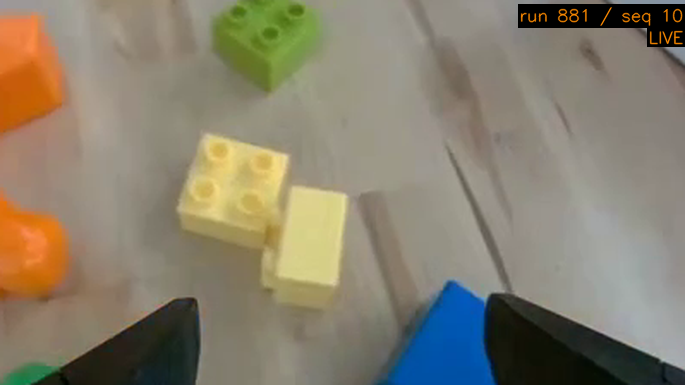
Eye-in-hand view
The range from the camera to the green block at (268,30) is 22.2 centimeters.
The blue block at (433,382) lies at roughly 16.1 centimeters from the camera.
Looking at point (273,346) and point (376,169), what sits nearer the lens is point (273,346).
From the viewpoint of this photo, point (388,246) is 21.2 centimeters away.
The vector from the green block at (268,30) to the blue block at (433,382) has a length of 14.4 centimeters.
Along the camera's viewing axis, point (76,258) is 19.3 centimeters out.
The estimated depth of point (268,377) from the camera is 18.5 centimeters.
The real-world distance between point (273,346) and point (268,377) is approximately 1.1 centimeters.
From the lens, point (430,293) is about 20.6 centimeters away.
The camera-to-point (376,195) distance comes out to 22.1 centimeters.
